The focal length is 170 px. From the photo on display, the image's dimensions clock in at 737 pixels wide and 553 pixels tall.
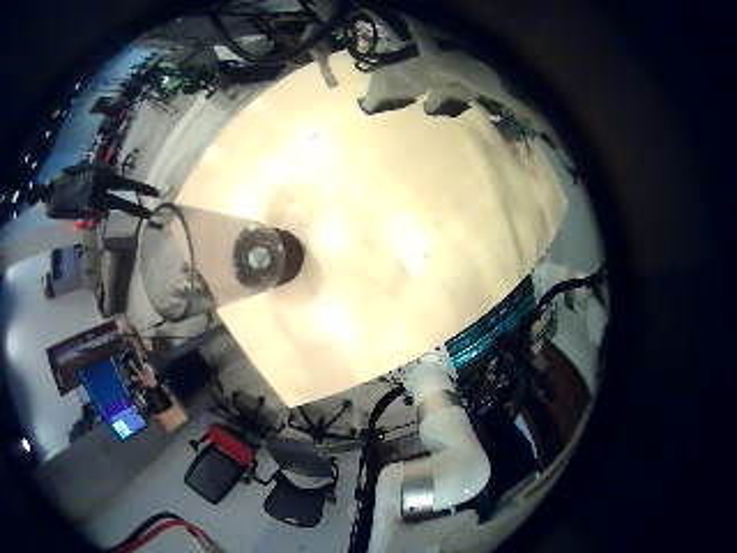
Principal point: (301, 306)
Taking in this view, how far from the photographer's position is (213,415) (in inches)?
72.65

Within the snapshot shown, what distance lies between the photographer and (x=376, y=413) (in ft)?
1.330

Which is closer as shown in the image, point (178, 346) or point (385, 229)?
point (385, 229)

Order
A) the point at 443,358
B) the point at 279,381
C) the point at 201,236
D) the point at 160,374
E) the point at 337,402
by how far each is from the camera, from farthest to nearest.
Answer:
the point at 337,402
the point at 160,374
the point at 279,381
the point at 443,358
the point at 201,236

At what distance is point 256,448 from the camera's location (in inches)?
51.70

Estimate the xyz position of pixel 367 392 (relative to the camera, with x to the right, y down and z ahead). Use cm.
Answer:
(52.3, 67.9, 121.0)

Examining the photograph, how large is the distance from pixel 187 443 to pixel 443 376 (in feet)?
8.110

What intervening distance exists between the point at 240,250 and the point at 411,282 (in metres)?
0.297

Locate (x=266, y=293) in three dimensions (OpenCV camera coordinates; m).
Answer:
(-0.082, -0.030, 0.402)

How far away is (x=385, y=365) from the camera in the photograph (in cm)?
34.8

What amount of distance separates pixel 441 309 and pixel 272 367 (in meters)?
0.427

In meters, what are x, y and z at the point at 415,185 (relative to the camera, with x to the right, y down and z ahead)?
(0.212, -0.224, 0.236)

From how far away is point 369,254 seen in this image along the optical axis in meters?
0.304

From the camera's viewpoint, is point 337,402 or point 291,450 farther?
point 337,402

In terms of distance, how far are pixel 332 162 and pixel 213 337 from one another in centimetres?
118.9

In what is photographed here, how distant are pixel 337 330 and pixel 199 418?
2.406 m

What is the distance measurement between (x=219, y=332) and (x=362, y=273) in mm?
1152

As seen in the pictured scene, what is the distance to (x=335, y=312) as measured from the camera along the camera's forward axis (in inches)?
14.05

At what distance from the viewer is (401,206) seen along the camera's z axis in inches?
10.16

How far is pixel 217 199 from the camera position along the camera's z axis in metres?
0.378

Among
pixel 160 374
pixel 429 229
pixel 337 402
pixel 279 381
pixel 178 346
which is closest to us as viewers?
pixel 429 229

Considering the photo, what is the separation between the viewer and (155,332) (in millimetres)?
2046

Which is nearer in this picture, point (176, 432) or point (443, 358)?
point (443, 358)
